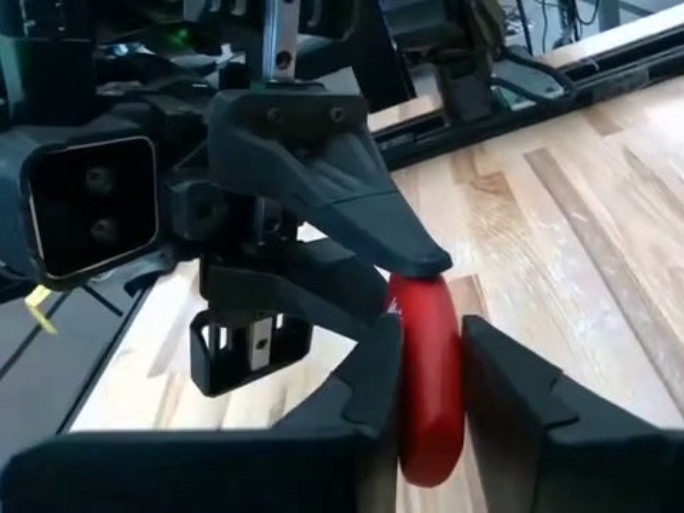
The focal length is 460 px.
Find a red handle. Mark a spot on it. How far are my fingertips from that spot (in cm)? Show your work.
Where the fingertips would meet: at (436, 337), depth: about 10.9 cm
Red handle: at (432, 425), depth: about 8.9 cm
Ahead = object depth - fingertip depth = 8.9 - 10.9 = -2.0 cm
Right of the fingertips: about -0.3 cm
Down from the fingertips: about 1.4 cm
Total distance = sqrt(ahead^2 + right^2 + down^2) = sqrt((-2.0)^2 + (-0.3)^2 + 1.4^2) = 2.5 cm
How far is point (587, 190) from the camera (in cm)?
34.4
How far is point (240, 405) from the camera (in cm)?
29.9
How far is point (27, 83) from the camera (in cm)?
13.7
